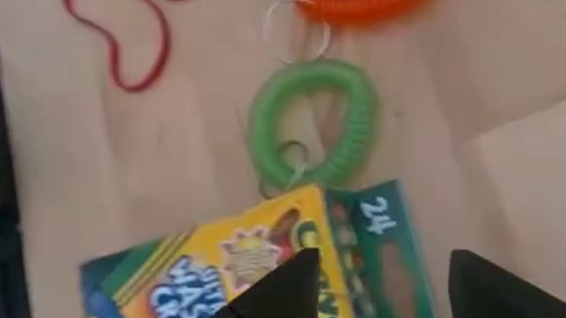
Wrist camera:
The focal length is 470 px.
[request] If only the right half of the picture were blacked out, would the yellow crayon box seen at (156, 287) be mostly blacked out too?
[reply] no
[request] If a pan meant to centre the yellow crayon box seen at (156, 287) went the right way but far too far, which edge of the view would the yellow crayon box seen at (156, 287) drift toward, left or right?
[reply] right
